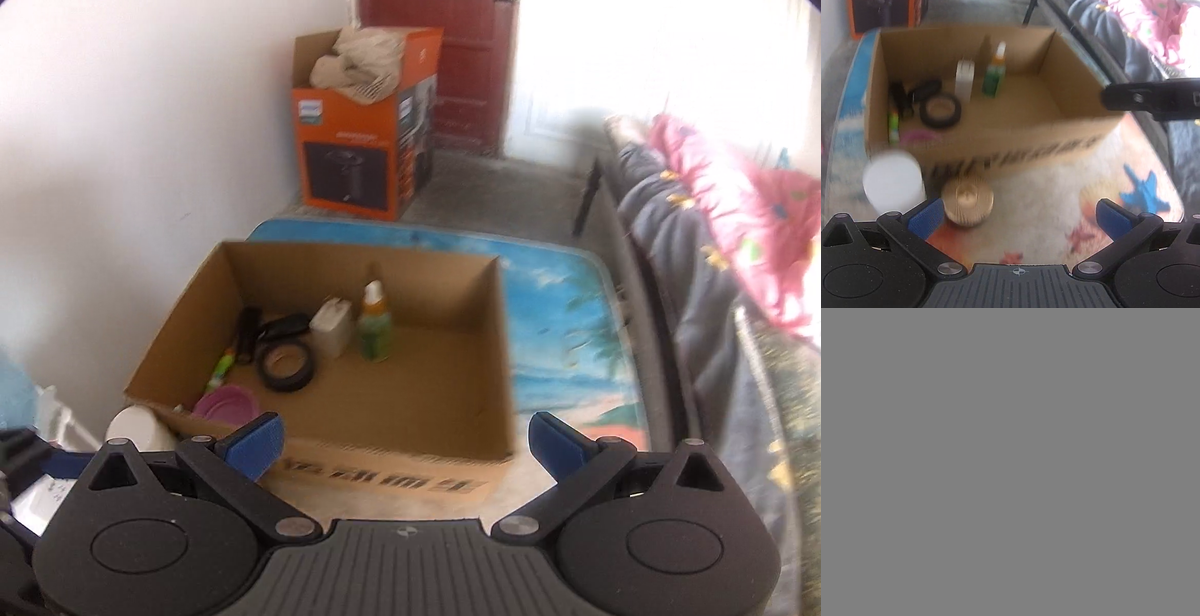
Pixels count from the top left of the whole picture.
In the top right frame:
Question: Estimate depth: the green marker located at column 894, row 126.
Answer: That's 299 millimetres.

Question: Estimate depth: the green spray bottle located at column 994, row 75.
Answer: That's 351 millimetres.

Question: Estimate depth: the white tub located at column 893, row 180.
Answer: That's 168 millimetres.

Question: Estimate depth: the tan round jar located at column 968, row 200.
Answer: That's 239 millimetres.

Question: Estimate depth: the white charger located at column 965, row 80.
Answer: That's 337 millimetres.

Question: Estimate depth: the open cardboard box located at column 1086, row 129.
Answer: That's 268 millimetres.

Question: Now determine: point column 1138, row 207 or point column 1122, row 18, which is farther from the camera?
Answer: Point column 1122, row 18 is further.

